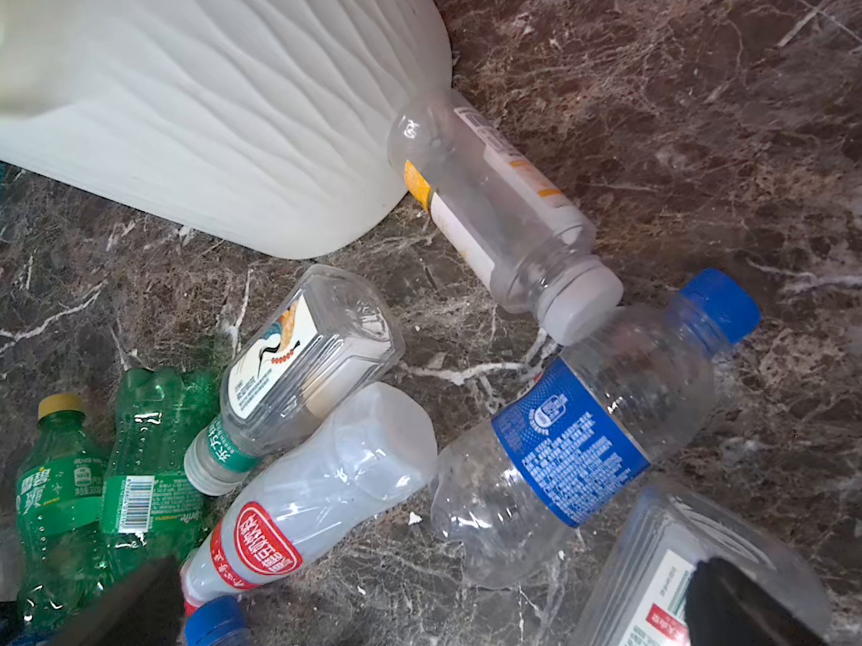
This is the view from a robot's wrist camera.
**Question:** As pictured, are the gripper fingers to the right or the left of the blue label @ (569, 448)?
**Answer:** left

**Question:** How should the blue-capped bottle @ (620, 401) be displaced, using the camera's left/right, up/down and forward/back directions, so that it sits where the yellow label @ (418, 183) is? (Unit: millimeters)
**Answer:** left by 80 millimeters, up by 96 millimeters, forward by 83 millimeters

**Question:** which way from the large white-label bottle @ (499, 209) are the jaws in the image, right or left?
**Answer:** left

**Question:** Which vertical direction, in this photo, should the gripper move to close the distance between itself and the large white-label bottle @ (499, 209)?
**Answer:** up

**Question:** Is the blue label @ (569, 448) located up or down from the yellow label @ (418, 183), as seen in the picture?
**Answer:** down

